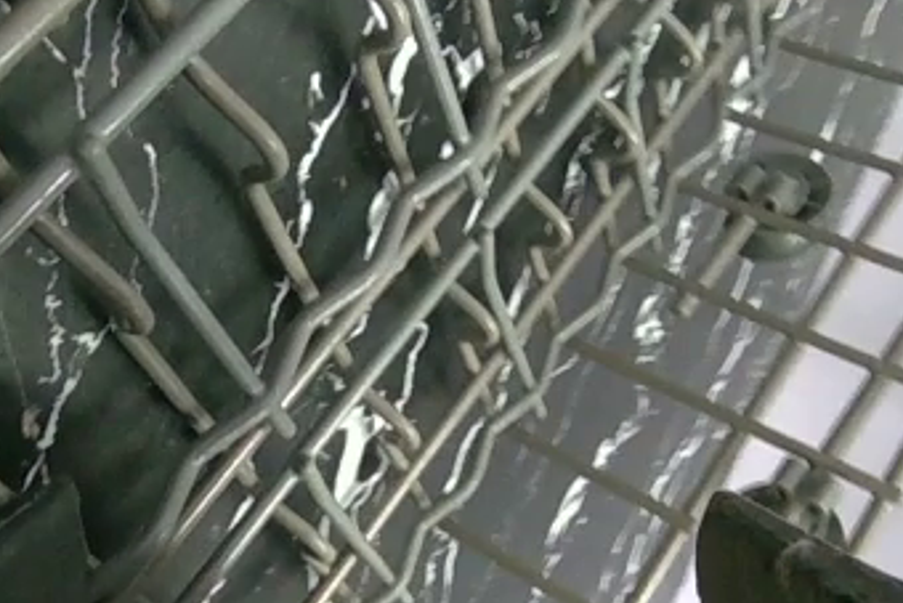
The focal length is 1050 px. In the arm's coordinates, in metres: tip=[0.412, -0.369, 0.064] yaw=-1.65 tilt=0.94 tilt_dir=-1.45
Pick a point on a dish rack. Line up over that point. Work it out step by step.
Dish rack: pixel (606, 150)
Where the gripper would land: (174, 385)
Error right in the picture ~ 0.143 m
Error up in the picture ~ -0.019 m, after correcting for the viewing angle (in raw pixels, the point is above the landing spot)
Picture right, in the arm's axes = (cos(yaw), sin(yaw)) = (cos(-1.65), sin(-1.65)) = (-0.079, -0.997)
Picture up, in the arm's axes = (-sin(yaw), cos(yaw)) = (0.997, -0.079)
Move = error right * picture right + error up * picture up = 0.143 * (-0.079, -0.997) + (-0.019) * (0.997, -0.079) = (-0.030, -0.141) m
Goal = tip + move = (0.412, -0.369) + (-0.030, -0.141) = (0.382, -0.510) m
Length of the move = sqrt((-0.030)**2 + (-0.141)**2) = 0.144 m
Already lined up (within 0.02 m)? 0.144 >= 0.02, so no
